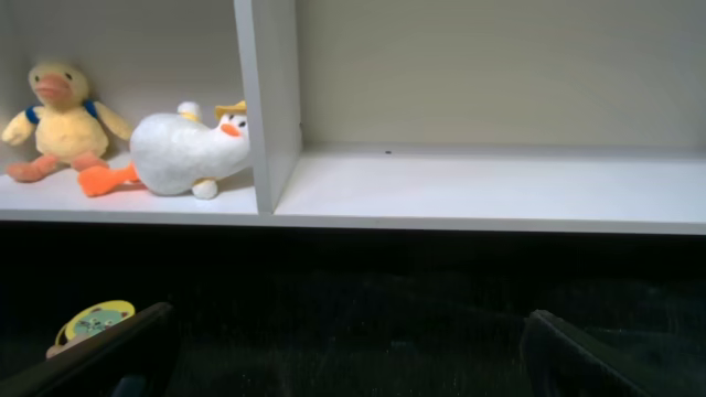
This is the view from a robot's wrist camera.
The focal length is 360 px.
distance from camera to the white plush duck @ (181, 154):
31.4 cm.
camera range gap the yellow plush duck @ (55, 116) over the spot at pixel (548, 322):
29.2 cm.
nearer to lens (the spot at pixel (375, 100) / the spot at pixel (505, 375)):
The spot at pixel (505, 375).
